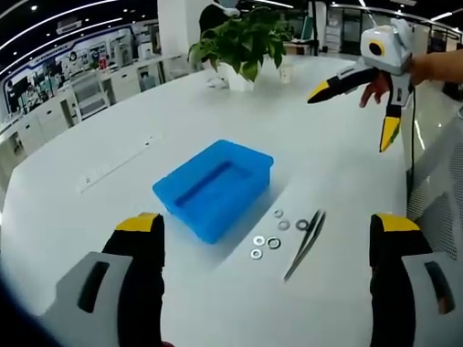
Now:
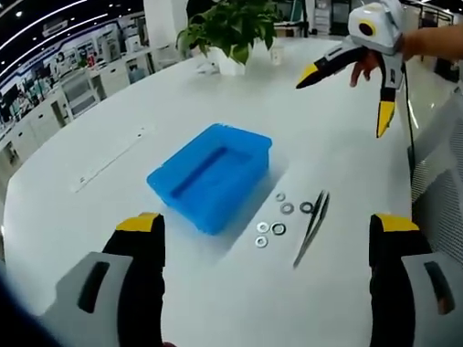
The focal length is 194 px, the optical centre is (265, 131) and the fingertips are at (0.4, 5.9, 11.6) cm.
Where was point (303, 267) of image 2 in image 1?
[295, 280]
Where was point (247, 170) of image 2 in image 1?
[248, 185]
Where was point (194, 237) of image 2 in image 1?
[194, 244]
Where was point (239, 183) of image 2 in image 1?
[240, 197]
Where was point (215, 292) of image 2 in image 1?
[210, 297]
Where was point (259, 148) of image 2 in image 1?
[261, 165]
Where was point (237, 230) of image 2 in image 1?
[235, 241]
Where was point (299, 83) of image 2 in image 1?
[310, 99]
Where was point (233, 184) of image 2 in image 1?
[233, 199]
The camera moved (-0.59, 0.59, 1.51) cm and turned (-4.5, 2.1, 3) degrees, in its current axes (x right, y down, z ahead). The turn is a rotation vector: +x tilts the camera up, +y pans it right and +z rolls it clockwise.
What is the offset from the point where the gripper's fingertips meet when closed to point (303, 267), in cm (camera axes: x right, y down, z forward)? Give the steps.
In image 1: (295, 280)
Lens distortion: too large to triangulate
Depth ≈ 17.7 cm
Right of the camera ≈ 4.3 cm
Down from the camera ≈ 15.5 cm
Offset = (right, down, depth) - fingertips = (4.3, 15.5, 17.7) - (0.4, 5.9, 11.6) = (3.9, 9.6, 6.1) cm
Is that point where the fingertips would close? no
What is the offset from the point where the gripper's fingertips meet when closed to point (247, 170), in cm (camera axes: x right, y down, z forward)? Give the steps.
In image 1: (248, 185)
Lens distortion: small
With the camera's turn undone = (248, 185) rotated by (4.5, -2.1, -3) degrees = (244, 170)
Shift in x = 244 - 247 = -3 px, too small to triangulate
Depth ≈ 25.1 cm
Right of the camera ≈ -2.5 cm
Down from the camera ≈ 5.1 cm
Offset = (right, down, depth) - fingertips = (-2.5, 5.1, 25.1) - (0.4, 5.9, 11.6) = (-2.9, -0.8, 13.5) cm
Is that point where the fingertips would close? no
